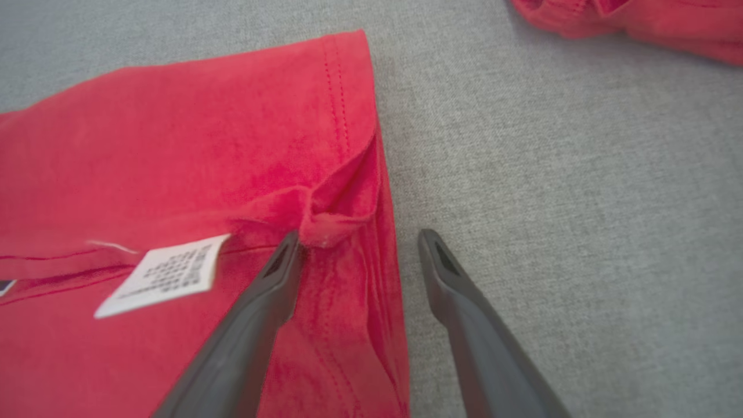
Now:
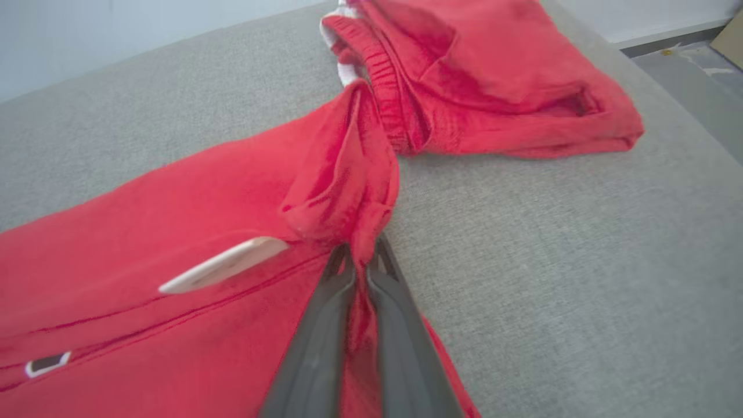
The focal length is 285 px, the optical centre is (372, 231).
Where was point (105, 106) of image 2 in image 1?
out of view
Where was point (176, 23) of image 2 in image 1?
out of view
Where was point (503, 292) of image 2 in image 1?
[686, 226]
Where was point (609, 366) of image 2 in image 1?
out of view
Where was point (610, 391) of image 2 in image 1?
out of view
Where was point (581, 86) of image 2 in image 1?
out of view
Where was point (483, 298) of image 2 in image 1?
[661, 229]
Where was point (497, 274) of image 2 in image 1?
[679, 202]
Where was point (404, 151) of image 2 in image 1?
[572, 24]
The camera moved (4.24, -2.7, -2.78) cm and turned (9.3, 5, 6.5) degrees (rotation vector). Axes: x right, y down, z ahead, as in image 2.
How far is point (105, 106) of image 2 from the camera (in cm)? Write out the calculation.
Match in image 1: out of view, so can't triangulate
Estimated depth ≈ 21.7 cm
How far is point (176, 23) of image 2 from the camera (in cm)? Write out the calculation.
Match in image 1: out of view, so can't triangulate
Estimated depth ≈ 37.8 cm
